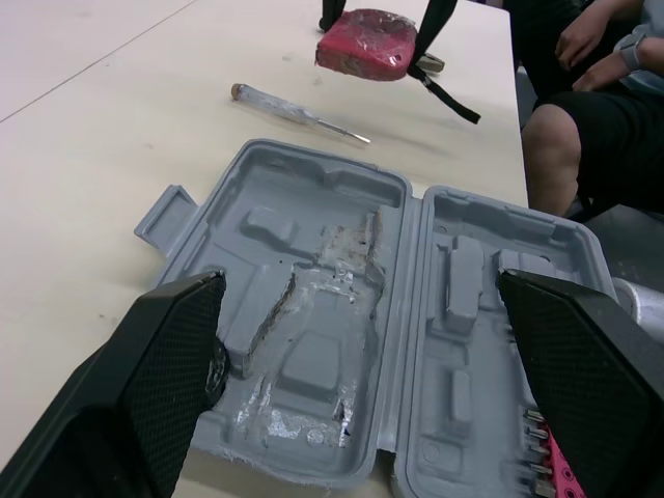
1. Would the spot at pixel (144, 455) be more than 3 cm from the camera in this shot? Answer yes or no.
yes
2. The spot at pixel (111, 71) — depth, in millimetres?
356 mm
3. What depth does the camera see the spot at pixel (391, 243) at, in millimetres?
246 mm
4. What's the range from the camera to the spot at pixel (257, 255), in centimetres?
23.1 cm
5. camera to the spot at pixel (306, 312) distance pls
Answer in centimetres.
21.4 cm
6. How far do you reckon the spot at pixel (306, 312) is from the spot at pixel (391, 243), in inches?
2.7 in
